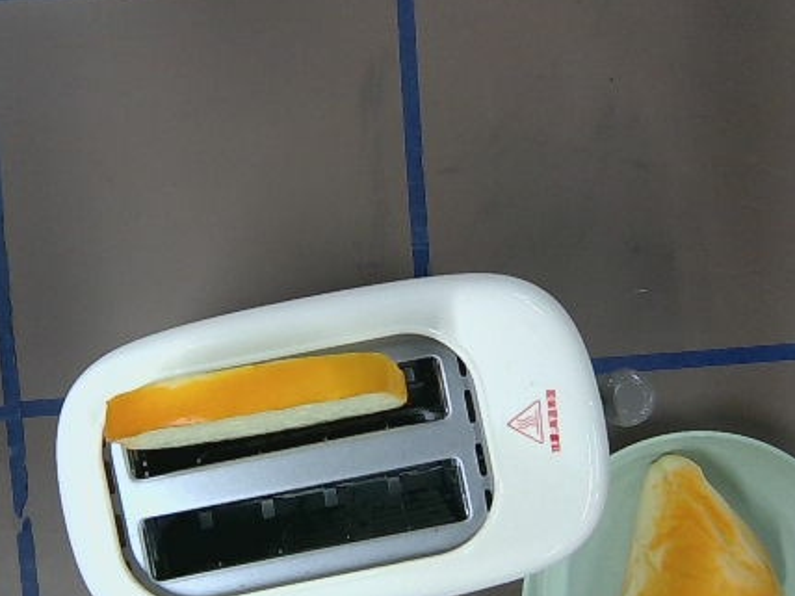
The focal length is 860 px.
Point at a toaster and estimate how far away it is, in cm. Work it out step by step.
Position in the image: (448, 494)
Edges: (64, 510), (600, 403)
Size in pixels = sqrt((600 - 64)**2 + (510 - 403)**2) = 547 px
Actual size ~ 21.7 cm
Depth = focal length * actual size / size in pixels = 860 * 21.7 / 547 = 34.1 cm
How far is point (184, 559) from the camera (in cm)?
35.8
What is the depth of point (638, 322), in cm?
50.5
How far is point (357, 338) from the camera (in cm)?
34.1
